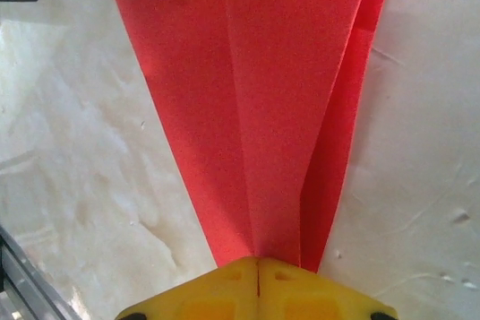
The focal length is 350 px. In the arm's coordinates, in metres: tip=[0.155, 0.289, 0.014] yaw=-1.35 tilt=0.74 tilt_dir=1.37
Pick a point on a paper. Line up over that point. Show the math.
Paper: pixel (263, 104)
Spot straight below the gripper: (270, 266)
Offset right in the picture ≈ -0.001 m
Offset up in the picture ≈ 0.045 m
Picture right, in the arm's axes = (cos(yaw), sin(yaw)) = (cos(-1.35), sin(-1.35)) = (0.219, -0.976)
Picture up, in the arm's axes = (-sin(yaw), cos(yaw)) = (0.976, 0.219)
Move = offset right · picture right + offset up · picture up = -0.001 · (0.219, -0.976) + 0.045 · (0.976, 0.219) = (0.044, 0.011) m
Target = tip + move = (0.155, 0.289) + (0.044, 0.011) = (0.199, 0.300) m
Distance to move = √(0.044² + 0.011²) = 0.045 m
Lined up already (within 0.02 m)? 0.045 ≥ 0.02, so no
